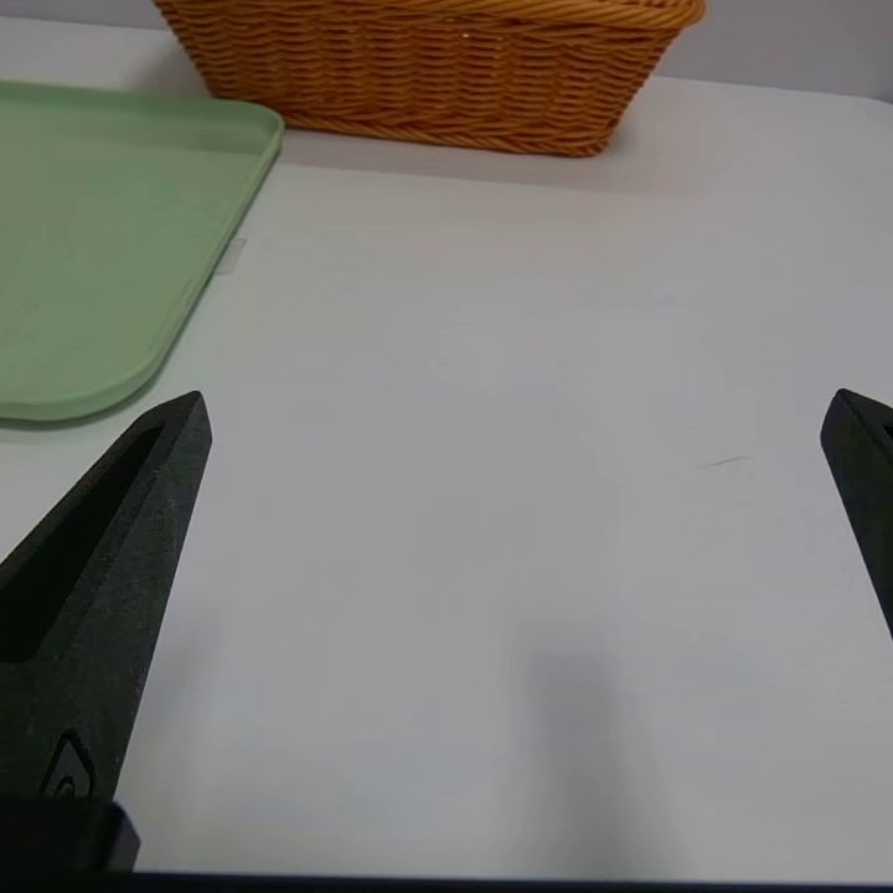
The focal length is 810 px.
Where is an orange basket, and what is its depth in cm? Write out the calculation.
Pixel: (512, 76)
Edges: (202, 78), (646, 78)
Size in the image = 646 − 202 = 444 px
True size ≈ 23.9 cm
Depth = focal length × true size / size in the image = 810 × 23.9 / 444 = 43.6 cm
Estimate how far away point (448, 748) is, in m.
0.192
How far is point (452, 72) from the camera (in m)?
0.415
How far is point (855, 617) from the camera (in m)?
0.229
